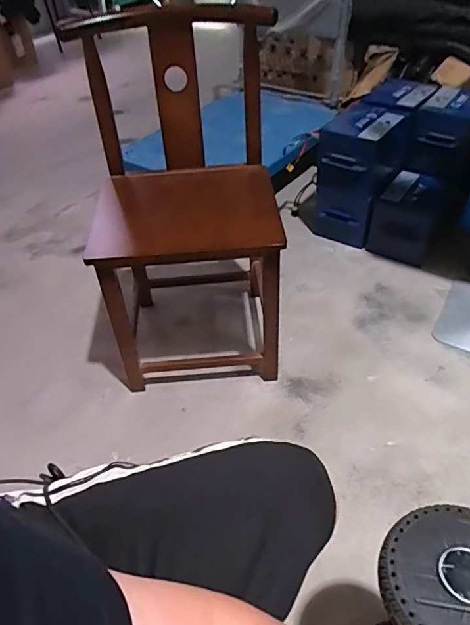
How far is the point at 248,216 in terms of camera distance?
1.189 meters

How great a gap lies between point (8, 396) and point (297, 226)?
1.090 metres

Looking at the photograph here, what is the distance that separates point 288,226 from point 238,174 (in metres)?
0.554

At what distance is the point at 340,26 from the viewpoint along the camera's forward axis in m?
1.935

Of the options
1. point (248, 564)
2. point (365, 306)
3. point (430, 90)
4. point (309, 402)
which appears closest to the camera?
point (248, 564)

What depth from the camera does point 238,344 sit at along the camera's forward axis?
1414 millimetres

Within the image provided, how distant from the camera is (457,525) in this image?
0.520m

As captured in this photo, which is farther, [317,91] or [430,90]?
[317,91]

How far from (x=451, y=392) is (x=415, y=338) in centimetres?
18.7

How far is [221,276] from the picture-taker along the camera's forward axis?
1448 millimetres

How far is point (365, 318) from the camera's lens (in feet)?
4.473

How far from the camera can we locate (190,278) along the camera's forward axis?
1433 mm

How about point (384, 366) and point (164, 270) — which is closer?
point (384, 366)

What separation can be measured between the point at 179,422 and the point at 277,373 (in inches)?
10.75

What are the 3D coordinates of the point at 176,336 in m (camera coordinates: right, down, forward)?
(-0.175, 0.072, 1.414)

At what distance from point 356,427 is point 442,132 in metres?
1.074

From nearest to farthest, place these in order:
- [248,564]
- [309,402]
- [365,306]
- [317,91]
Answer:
[248,564] → [309,402] → [365,306] → [317,91]

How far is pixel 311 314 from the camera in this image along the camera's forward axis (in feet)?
4.590

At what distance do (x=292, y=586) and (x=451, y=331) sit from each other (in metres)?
1.016

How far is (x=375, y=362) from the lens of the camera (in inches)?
48.98

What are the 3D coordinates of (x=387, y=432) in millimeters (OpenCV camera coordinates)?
(350, 276, 1081)

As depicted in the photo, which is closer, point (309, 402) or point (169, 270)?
point (309, 402)

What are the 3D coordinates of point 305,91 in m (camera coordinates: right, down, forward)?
(0.358, -1.114, 2.416)
